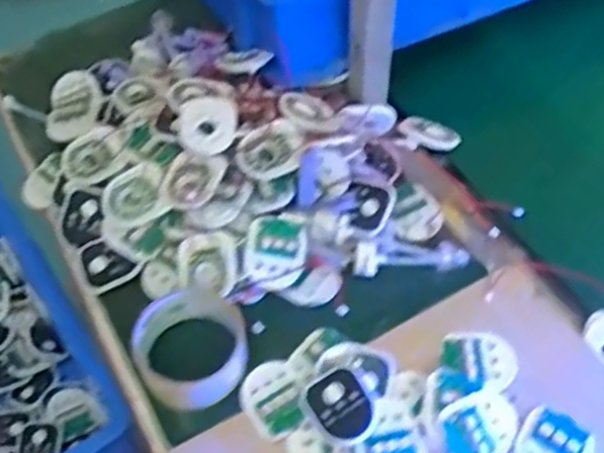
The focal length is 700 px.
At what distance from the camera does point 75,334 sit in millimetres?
898

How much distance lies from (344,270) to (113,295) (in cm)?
20.1

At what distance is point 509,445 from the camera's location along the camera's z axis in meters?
0.509

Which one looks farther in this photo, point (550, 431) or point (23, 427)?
point (23, 427)

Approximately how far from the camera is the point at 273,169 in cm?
61.1

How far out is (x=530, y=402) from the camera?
53.1 cm

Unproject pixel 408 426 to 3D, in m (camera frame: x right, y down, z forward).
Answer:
(0.078, 0.146, 0.513)

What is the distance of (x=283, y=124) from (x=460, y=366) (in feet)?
0.839

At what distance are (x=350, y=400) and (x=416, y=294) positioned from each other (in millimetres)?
122

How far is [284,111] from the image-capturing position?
644mm

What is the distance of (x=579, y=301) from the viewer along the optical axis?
592mm

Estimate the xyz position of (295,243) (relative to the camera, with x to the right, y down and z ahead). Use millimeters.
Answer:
(-5, 14, 587)

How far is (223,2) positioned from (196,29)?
0.049 m

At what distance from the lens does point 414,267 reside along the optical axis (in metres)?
0.593

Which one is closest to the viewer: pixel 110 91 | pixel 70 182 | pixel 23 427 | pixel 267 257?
pixel 267 257

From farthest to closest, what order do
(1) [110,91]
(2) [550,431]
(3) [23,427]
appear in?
1. (3) [23,427]
2. (1) [110,91]
3. (2) [550,431]

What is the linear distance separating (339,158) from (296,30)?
0.125 m

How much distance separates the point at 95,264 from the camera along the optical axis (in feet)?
2.030

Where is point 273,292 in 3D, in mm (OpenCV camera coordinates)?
(-24, 56, 591)

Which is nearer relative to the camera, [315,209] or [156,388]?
[156,388]

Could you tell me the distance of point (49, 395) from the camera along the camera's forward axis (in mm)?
847

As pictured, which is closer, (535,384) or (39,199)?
(535,384)

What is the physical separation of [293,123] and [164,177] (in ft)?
0.408
